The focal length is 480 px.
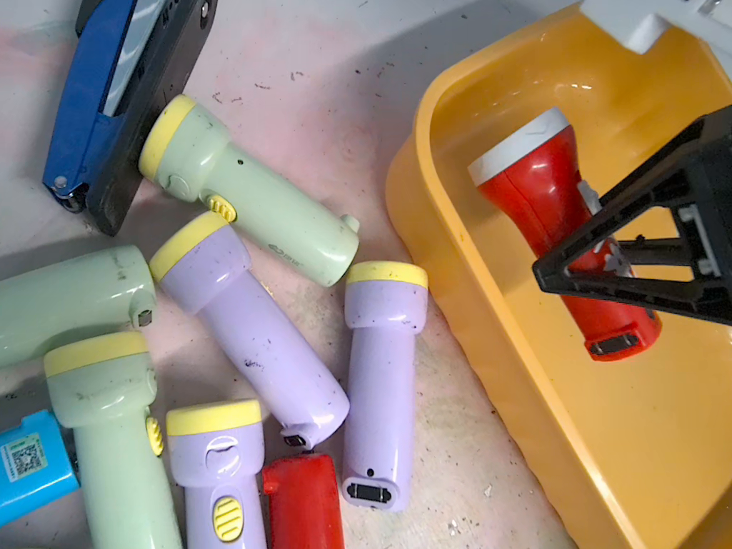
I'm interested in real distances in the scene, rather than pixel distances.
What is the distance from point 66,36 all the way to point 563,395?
1.213 ft

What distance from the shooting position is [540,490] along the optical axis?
317 mm

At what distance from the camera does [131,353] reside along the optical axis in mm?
198

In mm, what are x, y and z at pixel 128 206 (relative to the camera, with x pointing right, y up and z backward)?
(-130, 34, -245)

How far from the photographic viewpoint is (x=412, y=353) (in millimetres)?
263

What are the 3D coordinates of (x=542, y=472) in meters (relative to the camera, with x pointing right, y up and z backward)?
(0.100, -0.109, -0.296)

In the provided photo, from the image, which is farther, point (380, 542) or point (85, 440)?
point (380, 542)

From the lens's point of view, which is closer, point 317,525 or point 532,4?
point 317,525

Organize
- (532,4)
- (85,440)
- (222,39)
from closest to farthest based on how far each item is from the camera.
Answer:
(85,440) → (222,39) → (532,4)

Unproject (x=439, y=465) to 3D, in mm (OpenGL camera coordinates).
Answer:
(41, -107, -293)

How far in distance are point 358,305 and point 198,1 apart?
17.7 centimetres

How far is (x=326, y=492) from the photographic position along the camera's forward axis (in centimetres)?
22.9

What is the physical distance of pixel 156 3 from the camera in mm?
256

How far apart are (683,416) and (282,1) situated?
1.281 ft

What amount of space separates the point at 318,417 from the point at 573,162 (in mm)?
170

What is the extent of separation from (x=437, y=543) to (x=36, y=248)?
26.9cm

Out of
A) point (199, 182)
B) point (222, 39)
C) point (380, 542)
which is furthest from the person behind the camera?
point (222, 39)

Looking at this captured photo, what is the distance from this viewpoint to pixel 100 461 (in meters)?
0.190

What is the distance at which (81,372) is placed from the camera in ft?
0.607

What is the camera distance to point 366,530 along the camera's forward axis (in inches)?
10.47

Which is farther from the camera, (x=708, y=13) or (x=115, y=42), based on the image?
(x=115, y=42)

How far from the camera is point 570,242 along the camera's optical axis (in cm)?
24.5

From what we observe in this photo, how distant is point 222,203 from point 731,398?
39.9 centimetres
